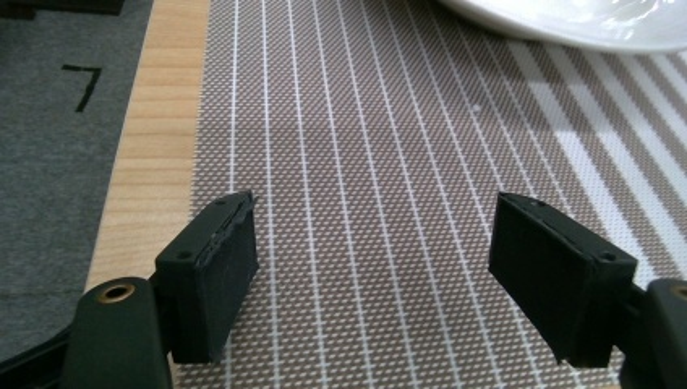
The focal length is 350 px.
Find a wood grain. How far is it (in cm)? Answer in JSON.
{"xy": [145, 221], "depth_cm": 11.1}
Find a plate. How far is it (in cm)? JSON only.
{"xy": [635, 29], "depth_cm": 15.9}
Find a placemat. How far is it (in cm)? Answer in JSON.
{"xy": [384, 114], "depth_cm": 14.8}
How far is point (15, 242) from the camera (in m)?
0.705
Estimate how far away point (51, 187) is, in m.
0.772
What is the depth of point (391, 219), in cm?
12.4
